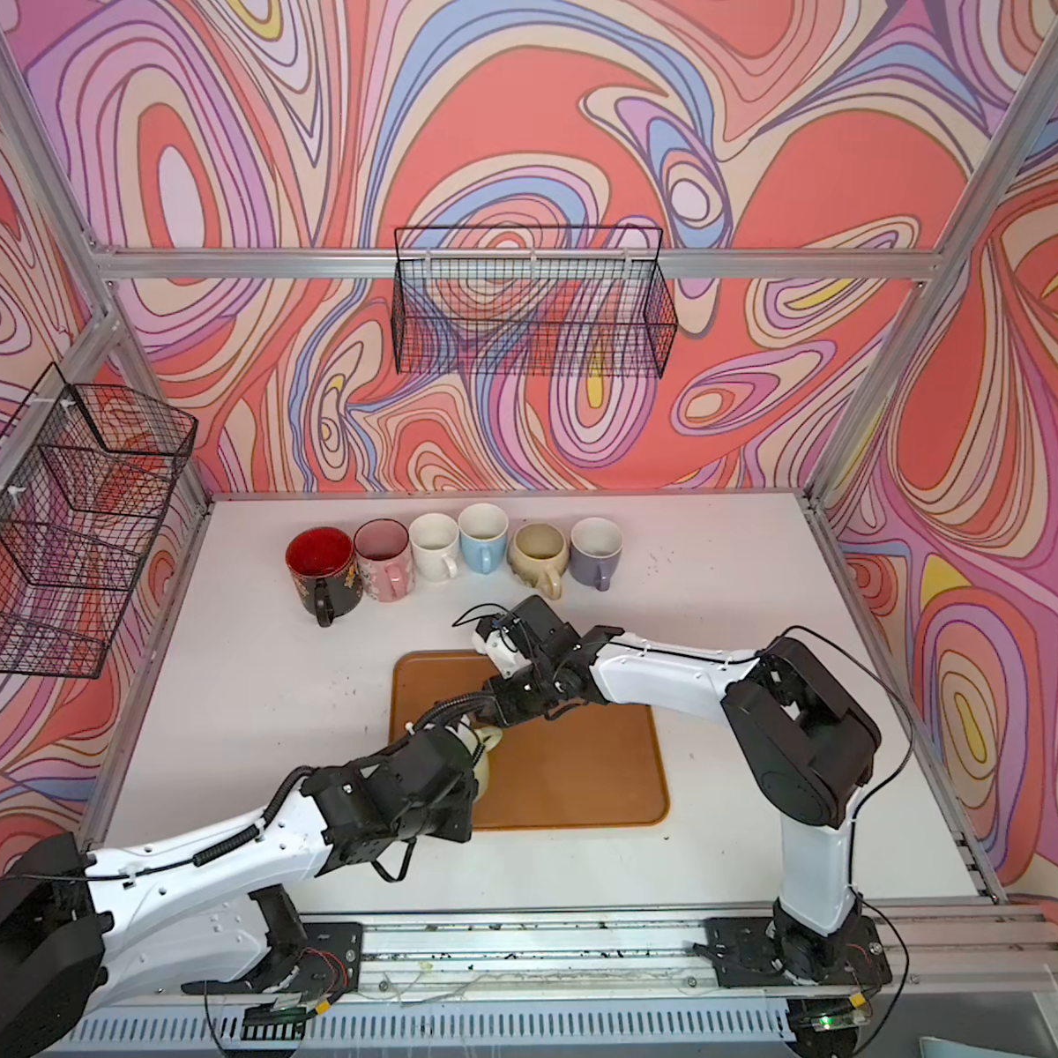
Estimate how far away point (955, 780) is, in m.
0.930
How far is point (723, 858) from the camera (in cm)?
83.5
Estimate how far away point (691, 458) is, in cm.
121.7
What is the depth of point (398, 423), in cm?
114.9
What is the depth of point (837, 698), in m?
0.534
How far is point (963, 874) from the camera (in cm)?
81.7
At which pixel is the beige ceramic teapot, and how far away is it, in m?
(539, 547), 1.110 m
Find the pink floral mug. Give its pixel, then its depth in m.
(382, 555), 1.004 m
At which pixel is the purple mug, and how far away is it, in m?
(594, 549), 1.108 m
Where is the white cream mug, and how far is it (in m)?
(433, 535), 1.071 m
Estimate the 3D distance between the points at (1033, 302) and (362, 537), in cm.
92.8
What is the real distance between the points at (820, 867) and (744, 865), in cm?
27.1
